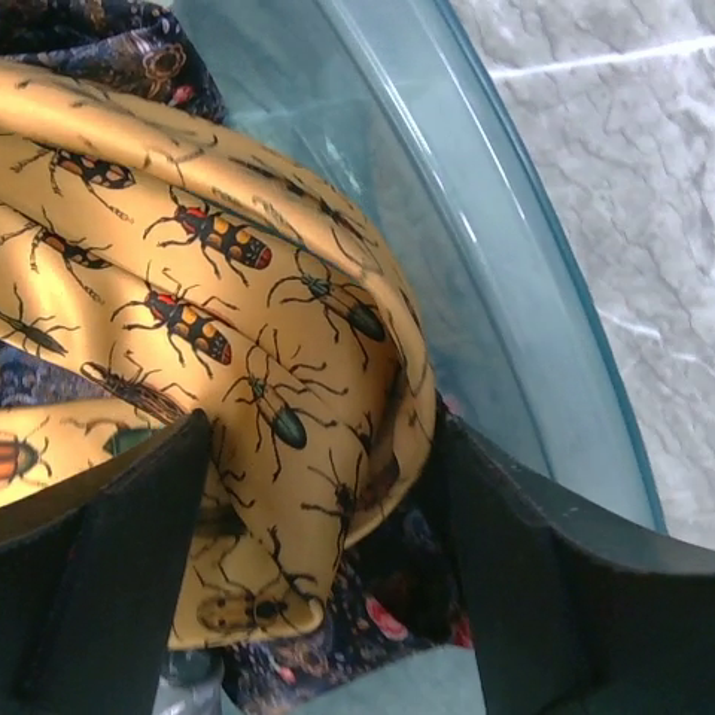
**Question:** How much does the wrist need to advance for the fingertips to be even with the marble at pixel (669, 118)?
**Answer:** 8.7 centimeters.

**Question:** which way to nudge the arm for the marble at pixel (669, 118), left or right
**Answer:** Right.

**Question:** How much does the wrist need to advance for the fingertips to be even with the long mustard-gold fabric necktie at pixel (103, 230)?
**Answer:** 2.5 centimeters.

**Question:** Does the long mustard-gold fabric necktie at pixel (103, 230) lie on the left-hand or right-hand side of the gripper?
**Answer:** Left.

